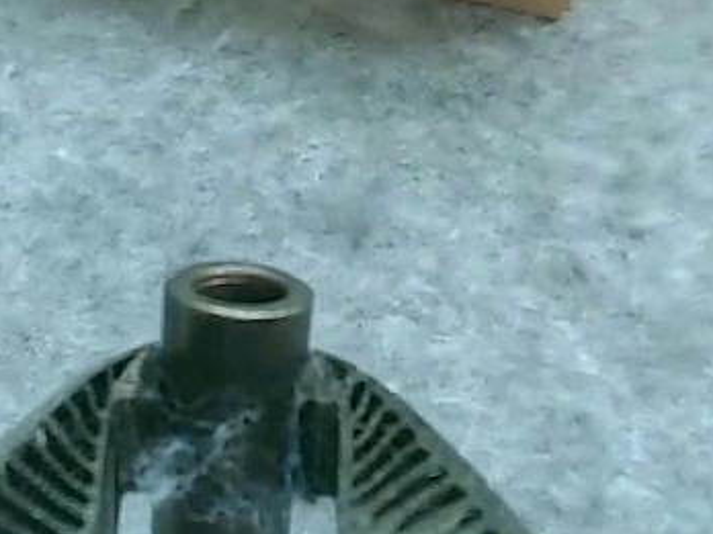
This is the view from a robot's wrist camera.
Next, the distance between the point at (x=595, y=399) and the matte black cylindrical sleeve near (x=234, y=426).
Answer: 0.094m
Next, the distance between the point at (x=435, y=209) and the point at (x=111, y=115).
Answer: 0.083m
Next, the distance between the point at (x=527, y=332) and the point at (x=679, y=39).
Answer: 0.083m
Next, the distance between the point at (x=246, y=340) and the point at (x=474, y=221).
Answer: 0.104m
Work out how far the matte black cylindrical sleeve near (x=234, y=426) is from the camera's viewpoint.
Answer: 0.109m
please estimate depth for the point at (x=595, y=399)
Answer: 0.181m
How far is the point at (x=679, y=39) from me, looking through this camera?
Answer: 0.218m
